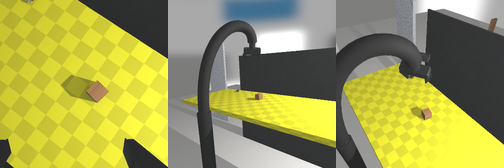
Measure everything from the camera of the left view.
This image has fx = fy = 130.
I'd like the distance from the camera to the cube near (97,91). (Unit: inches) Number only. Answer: 15.1
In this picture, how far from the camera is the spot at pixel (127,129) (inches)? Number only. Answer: 16.5
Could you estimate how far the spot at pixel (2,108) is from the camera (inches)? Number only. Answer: 16.9
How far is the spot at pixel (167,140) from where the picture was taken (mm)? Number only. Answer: 414
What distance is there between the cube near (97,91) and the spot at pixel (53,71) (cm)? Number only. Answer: 17.4
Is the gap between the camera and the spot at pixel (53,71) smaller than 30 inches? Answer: Yep.
